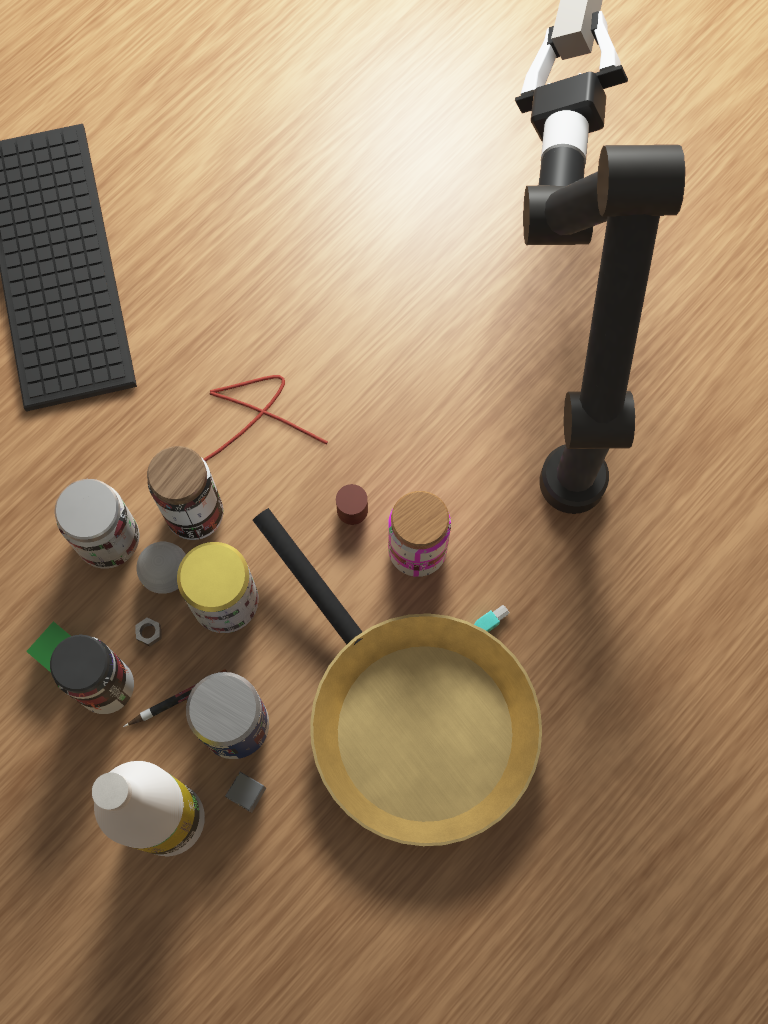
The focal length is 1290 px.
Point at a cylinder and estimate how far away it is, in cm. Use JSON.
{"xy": [352, 504], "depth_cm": 141.9}
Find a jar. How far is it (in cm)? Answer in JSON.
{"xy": [91, 674], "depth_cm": 126.5}
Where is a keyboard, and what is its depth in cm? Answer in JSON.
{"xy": [59, 272], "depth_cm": 153.3}
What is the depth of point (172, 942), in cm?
131.8
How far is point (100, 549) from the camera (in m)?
1.364
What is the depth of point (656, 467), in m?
1.473
